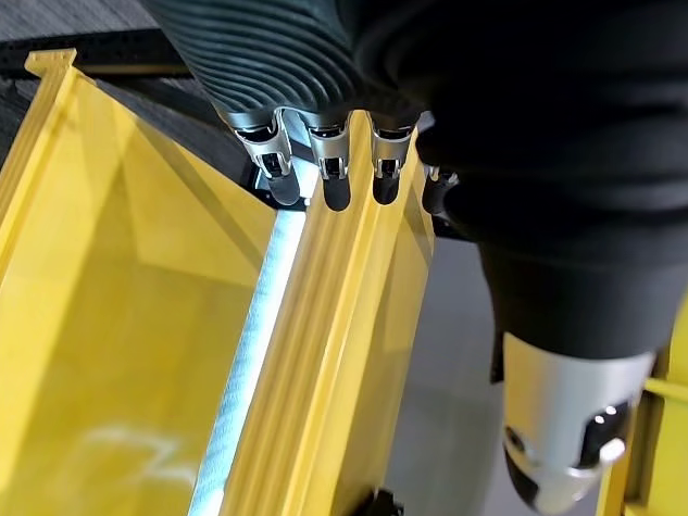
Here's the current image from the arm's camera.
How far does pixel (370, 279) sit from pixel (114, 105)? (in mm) 321 mm.
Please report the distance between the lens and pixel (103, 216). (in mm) 359 mm.
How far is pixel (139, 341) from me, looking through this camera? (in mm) 423 mm.
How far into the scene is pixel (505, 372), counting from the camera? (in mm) 66 mm.
